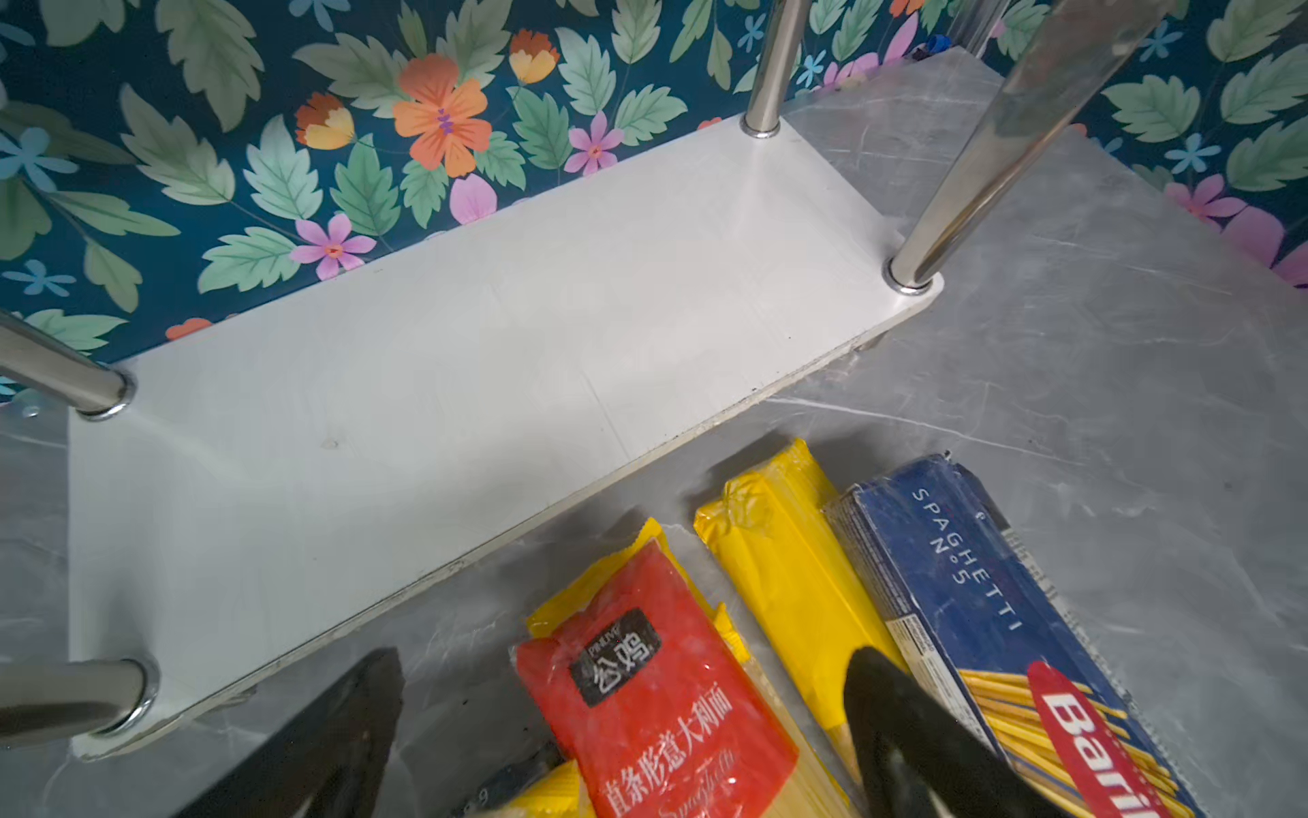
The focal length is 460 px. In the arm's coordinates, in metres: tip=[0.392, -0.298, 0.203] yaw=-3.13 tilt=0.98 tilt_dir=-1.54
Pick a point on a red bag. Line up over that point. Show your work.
Red bag: at (656, 711)
Where the gripper would land: (628, 683)
Gap right in the image ≈ 0.011 m
Gap up in the image ≈ -0.009 m
Image right, in the arm's axes = (cos(yaw), sin(yaw)) = (cos(-3.13), sin(-3.13)) = (-1.000, -0.012)
Image up, in the arm's axes = (-sin(yaw), cos(yaw)) = (0.012, -1.000)
Move = gap right * image right + gap up * image up = 0.011 * (-1.000, -0.012) + (-0.009) * (0.012, -1.000) = (-0.011, 0.009) m
Target = tip + move = (0.392, -0.298) + (-0.011, 0.009) = (0.381, -0.289) m
Distance to move = sqrt((-0.011)^2 + 0.009^2) = 0.014 m
Lined up to begin with (within 0.02 m)? 0.014 < 0.02, so yes
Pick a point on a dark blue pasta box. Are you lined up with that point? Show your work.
Dark blue pasta box: at (1001, 657)
Where the gripper would land: (628, 683)
Gap right in the image ≈ 0.164 m
Gap up in the image ≈ 0.009 m
Image right, in the arm's axes = (cos(yaw), sin(yaw)) = (cos(-3.13), sin(-3.13)) = (-1.000, -0.012)
Image up, in the arm's axes = (-sin(yaw), cos(yaw)) = (0.012, -1.000)
Move = gap right * image right + gap up * image up = 0.164 * (-1.000, -0.012) + 0.009 * (0.012, -1.000) = (-0.164, -0.011) m
Target = tip + move = (0.392, -0.298) + (-0.164, -0.011) = (0.228, -0.309) m
Distance to move = sqrt((-0.164)^2 + (-0.011)^2) = 0.164 m
Lined up (within 0.02 m)? 0.164 >= 0.02, so no
